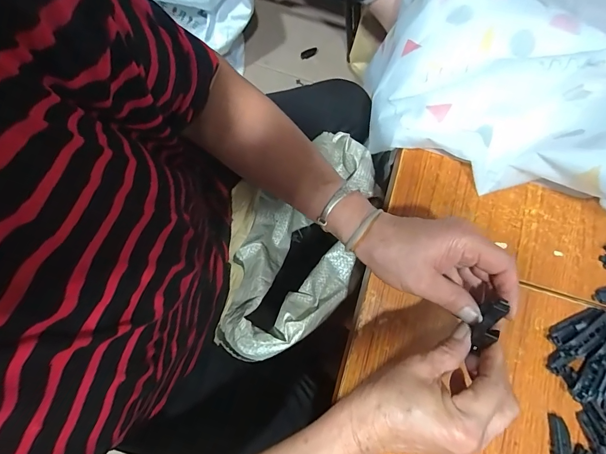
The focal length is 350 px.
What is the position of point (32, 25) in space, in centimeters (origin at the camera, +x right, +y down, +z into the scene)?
(-13.6, -10.1, 18.8)

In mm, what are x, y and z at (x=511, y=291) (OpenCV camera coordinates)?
(164, 51, 268)

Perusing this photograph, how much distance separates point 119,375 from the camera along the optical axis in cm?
25.9

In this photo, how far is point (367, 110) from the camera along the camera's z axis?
56.9 centimetres

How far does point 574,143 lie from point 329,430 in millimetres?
350

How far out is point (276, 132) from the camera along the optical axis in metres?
0.330

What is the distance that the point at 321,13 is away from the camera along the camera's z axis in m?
1.075

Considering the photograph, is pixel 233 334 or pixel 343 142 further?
pixel 343 142

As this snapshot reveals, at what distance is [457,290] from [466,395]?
0.262 feet

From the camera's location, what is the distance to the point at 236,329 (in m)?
0.432

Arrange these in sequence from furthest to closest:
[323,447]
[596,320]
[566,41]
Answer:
1. [566,41]
2. [596,320]
3. [323,447]

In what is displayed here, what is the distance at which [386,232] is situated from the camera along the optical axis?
286 millimetres

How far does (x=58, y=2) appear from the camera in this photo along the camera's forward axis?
7.66 inches

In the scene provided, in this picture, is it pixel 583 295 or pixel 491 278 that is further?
pixel 583 295

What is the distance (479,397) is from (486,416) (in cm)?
1.2

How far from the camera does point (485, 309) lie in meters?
0.280

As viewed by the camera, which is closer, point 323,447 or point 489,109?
point 323,447

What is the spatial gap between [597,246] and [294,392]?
419 mm

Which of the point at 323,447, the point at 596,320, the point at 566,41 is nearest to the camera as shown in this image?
the point at 323,447

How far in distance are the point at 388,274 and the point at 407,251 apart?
2.6cm

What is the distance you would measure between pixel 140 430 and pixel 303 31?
3.479 ft

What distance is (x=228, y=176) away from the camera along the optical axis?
500mm

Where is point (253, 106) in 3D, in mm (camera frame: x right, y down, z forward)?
(-45, -111, 331)
